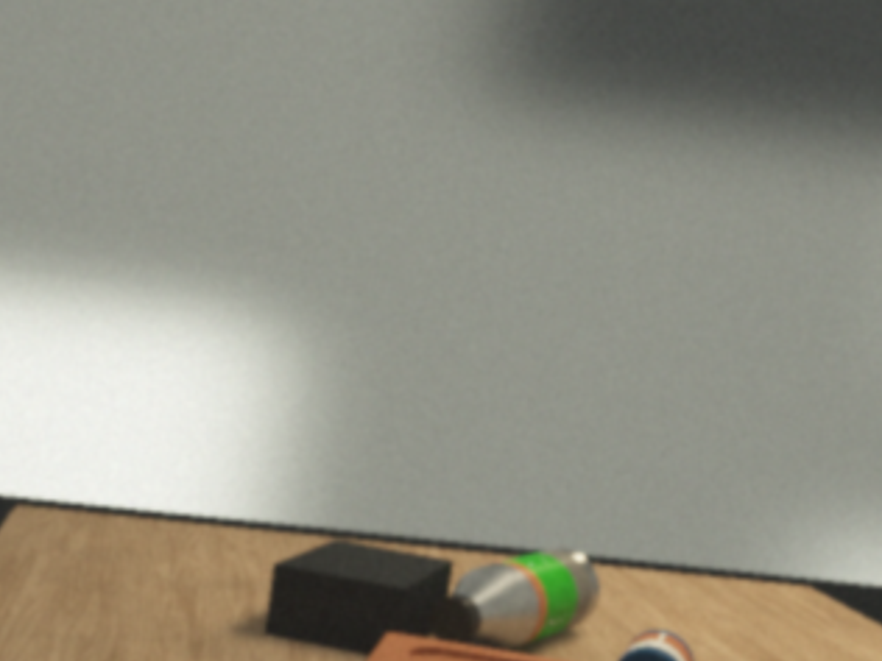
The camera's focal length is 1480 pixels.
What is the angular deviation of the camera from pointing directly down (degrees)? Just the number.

88

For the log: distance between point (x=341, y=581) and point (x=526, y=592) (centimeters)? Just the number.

12.3

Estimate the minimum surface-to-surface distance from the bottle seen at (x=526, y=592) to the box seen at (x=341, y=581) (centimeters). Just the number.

1.3

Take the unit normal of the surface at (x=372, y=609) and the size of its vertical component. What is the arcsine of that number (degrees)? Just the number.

0

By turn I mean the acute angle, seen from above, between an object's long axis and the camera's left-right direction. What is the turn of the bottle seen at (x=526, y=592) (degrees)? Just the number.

62

